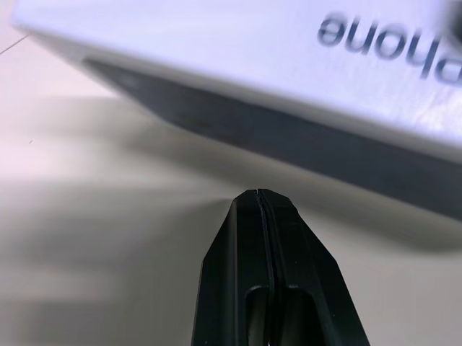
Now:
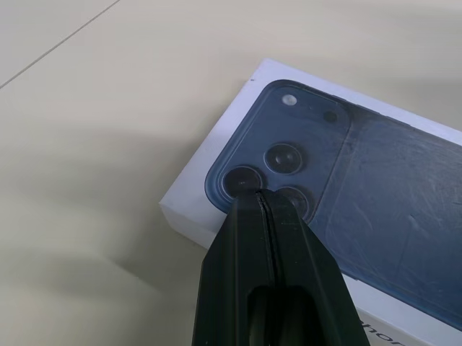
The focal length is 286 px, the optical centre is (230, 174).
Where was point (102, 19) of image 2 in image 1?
out of view
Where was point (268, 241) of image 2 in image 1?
on the gripper
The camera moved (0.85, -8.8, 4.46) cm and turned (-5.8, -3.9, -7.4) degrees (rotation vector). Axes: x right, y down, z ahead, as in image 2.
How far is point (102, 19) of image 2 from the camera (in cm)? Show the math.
In image 1: out of view, so can't triangulate
Estimated depth ≈ 17.2 cm
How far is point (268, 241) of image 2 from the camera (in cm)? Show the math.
In image 1: it moves with the camera, so can't triangulate
Estimated depth ≈ 6.6 cm
